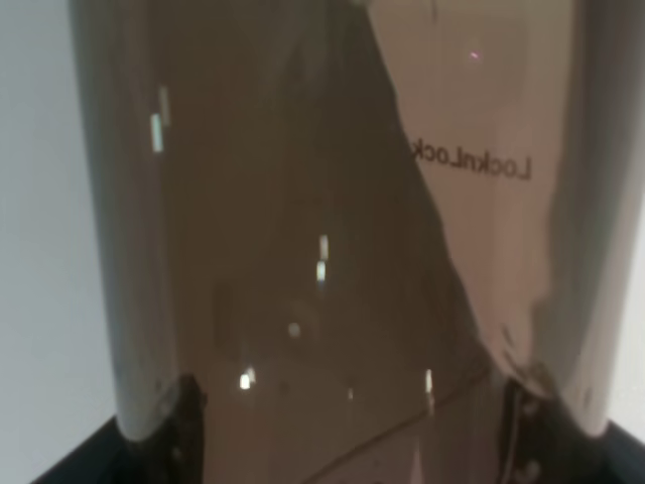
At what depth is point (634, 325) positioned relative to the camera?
248 millimetres

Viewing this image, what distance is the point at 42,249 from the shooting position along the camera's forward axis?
25.5 cm

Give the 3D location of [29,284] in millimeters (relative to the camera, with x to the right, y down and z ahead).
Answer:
(-121, 19, 256)

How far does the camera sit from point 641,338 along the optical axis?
0.247 m

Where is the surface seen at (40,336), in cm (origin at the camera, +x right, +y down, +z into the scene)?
(-11.8, 4.1, 25.9)

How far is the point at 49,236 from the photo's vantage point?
256 mm

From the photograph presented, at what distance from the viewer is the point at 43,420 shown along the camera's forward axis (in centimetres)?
26.1

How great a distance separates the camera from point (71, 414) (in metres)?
0.262

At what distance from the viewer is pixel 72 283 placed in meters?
0.258

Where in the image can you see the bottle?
(333, 231)

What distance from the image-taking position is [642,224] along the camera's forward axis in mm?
251
